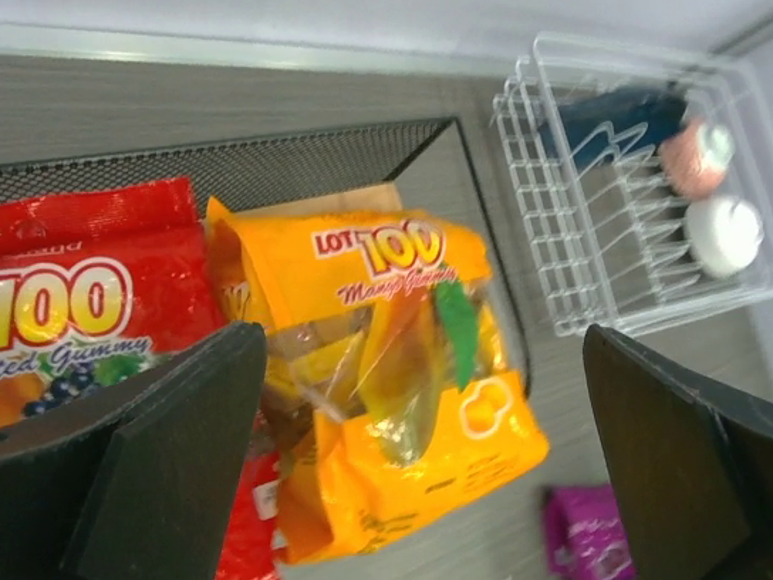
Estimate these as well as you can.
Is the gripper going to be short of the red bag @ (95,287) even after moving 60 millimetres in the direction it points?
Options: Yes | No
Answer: No
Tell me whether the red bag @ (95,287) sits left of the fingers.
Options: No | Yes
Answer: Yes
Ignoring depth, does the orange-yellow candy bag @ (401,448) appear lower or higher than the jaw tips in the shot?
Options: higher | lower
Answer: lower
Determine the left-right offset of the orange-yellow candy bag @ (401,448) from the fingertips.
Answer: Left 0.010 metres.
